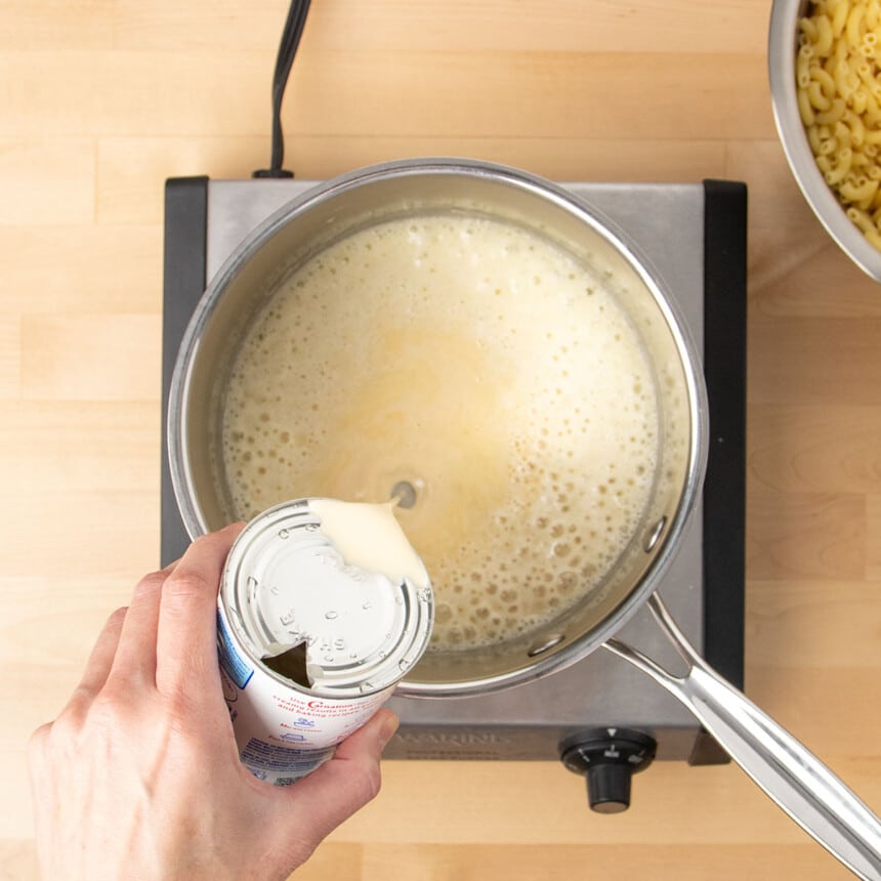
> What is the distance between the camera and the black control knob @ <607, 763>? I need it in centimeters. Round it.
69
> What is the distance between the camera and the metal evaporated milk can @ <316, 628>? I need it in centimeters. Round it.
48
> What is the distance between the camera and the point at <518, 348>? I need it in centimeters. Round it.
69
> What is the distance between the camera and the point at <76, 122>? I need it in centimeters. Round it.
78
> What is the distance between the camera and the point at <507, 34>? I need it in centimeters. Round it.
78
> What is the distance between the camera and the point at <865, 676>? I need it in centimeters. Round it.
77
